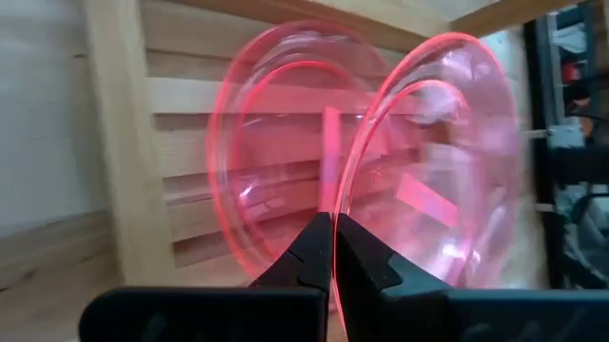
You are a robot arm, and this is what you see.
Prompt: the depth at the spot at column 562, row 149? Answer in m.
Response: 0.447

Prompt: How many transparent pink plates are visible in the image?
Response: There are two transparent pink plates visible.

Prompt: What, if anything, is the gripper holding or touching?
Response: A transparent pink plate.

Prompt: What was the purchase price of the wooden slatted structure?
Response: The photo cannot tell.

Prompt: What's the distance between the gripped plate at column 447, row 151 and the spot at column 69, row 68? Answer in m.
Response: 0.226

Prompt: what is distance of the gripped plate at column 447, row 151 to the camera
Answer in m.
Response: 0.229

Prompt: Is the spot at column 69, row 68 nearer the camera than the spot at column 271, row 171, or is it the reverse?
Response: spot at column 69, row 68

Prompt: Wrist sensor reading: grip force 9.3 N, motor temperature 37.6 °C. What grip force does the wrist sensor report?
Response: 9.3 N.

